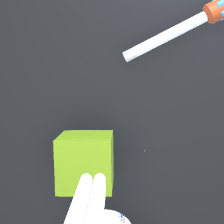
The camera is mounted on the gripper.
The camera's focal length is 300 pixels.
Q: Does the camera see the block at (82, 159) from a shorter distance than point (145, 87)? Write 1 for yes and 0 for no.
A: 1
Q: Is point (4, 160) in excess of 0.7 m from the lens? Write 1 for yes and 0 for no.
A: 0
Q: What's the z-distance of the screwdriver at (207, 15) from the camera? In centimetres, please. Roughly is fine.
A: 24 cm, roughly.
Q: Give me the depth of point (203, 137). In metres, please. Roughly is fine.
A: I'd estimate 0.27 m.
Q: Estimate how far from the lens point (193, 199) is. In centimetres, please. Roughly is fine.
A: I'd say 28 cm.
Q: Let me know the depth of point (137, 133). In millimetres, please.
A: Estimated at 272 mm.
